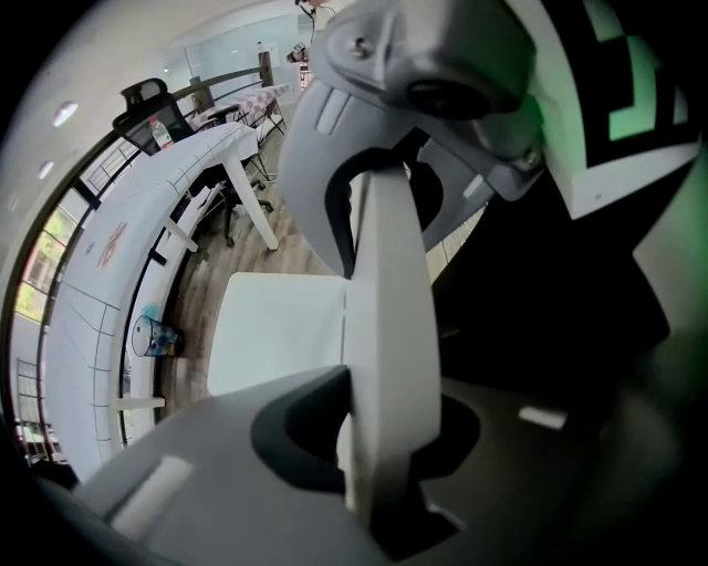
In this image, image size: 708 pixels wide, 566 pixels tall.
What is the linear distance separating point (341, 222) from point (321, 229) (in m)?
0.01

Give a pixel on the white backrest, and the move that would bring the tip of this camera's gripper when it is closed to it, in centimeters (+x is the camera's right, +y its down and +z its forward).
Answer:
[387, 289], offset (0.0, -5.2, -6.4)

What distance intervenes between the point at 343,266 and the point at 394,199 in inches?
2.60

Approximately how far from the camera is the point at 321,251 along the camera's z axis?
0.360 feet

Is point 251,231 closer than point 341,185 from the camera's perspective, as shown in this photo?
No

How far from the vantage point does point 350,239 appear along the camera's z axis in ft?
0.35

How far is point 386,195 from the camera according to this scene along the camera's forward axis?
59 millimetres

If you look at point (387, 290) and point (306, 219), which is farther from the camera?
point (306, 219)

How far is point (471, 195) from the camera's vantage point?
0.08 meters

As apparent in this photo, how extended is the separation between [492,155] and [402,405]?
0.389 feet

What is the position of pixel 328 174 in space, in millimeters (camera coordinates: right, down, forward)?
(-14, -52, 71)

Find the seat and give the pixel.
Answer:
[277, 331]

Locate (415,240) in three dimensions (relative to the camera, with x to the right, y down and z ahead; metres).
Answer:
(0.021, -0.016, 0.059)

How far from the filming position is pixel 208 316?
2.591 feet

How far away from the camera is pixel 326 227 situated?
3.81 inches

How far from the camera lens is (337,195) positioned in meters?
0.08

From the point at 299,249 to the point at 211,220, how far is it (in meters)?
0.88

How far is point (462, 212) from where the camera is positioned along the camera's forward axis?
0.09 meters

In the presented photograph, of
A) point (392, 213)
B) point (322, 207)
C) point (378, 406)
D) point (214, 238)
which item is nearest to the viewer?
point (378, 406)
